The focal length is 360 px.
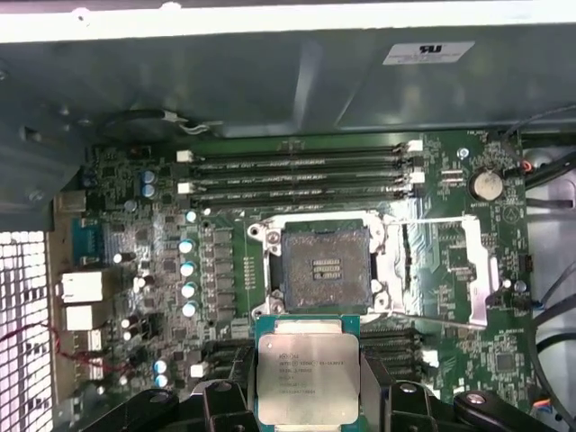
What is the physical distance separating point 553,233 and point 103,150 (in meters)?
0.329

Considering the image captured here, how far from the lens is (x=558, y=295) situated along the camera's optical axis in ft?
0.855

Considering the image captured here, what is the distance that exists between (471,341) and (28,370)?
10.56 inches

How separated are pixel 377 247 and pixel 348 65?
0.429 ft

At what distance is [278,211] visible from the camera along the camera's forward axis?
0.241 meters

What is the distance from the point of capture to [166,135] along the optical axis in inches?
8.92

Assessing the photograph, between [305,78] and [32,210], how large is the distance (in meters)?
0.155

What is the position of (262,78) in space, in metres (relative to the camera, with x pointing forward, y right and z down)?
(0.155, -0.011, -0.062)

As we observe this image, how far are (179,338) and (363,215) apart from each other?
0.149m

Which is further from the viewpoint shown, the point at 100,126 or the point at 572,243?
the point at 572,243

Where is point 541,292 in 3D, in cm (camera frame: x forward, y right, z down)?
(26.1, 18.8, 5.3)

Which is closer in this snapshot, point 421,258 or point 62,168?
point 62,168

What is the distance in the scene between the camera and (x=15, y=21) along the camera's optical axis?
3.52 inches

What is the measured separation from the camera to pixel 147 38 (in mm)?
92

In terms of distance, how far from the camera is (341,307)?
0.786ft

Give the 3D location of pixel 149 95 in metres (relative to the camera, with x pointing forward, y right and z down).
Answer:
(0.170, -0.066, -0.060)

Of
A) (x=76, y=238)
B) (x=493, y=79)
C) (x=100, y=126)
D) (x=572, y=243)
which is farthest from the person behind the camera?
(x=572, y=243)

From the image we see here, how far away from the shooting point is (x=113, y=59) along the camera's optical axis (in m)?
0.132

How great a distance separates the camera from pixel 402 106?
199 millimetres

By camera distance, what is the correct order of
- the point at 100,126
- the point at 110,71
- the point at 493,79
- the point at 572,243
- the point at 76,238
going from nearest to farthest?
the point at 110,71
the point at 493,79
the point at 100,126
the point at 76,238
the point at 572,243

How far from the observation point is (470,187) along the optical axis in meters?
0.245

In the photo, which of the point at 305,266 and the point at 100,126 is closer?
the point at 100,126

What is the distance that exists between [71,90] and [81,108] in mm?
22
